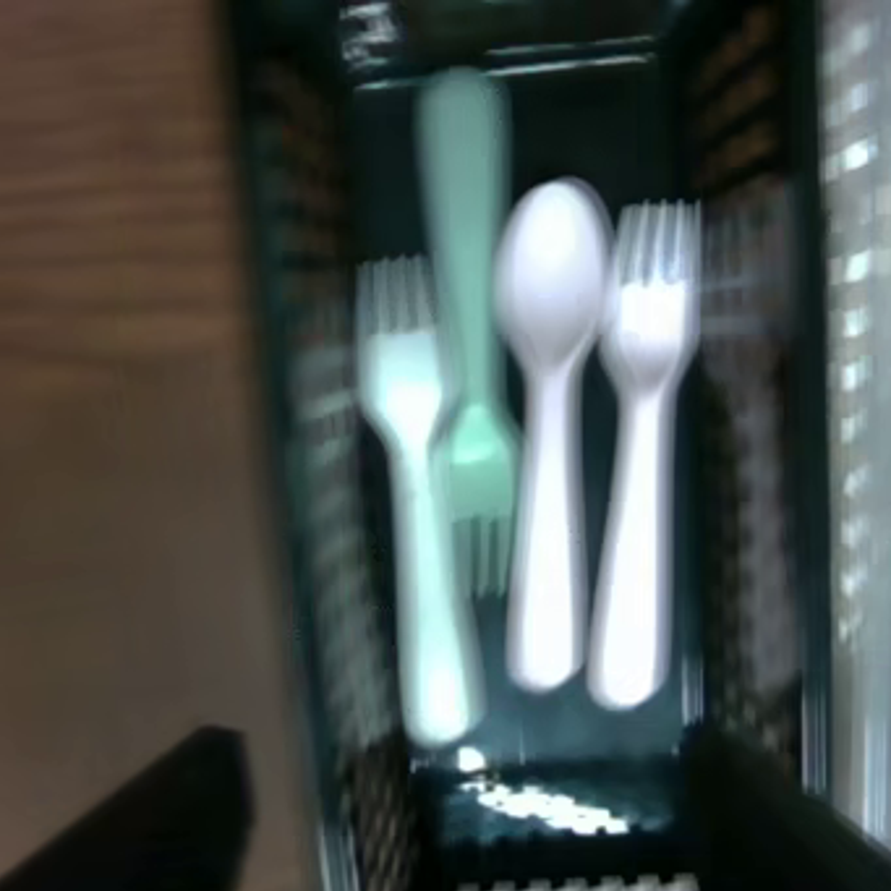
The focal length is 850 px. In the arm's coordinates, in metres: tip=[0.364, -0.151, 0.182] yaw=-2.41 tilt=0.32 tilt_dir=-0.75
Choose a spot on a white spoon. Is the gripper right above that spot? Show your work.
White spoon: pixel (550, 257)
Where the gripper would land: (467, 501)
Gap right in the picture ≈ 0.024 m
Gap up in the picture ≈ 0.076 m
Picture right, in the arm's axes = (cos(yaw), sin(yaw)) = (cos(-2.41), sin(-2.41)) = (-0.744, -0.668)
Picture up, in the arm's axes = (-sin(yaw), cos(yaw)) = (0.668, -0.744)
Move = gap right × picture right + gap up × picture up = 0.024 × (-0.744, -0.668) + 0.076 × (0.668, -0.744) = (0.033, -0.073) m
New position = tip + move = (0.364, -0.151) + (0.033, -0.073) = (0.397, -0.224) m
Length of the move = √(0.033² + (-0.073)²) = 0.080 m
Lined up (within 0.02 m)? 0.080 ≥ 0.02, so no
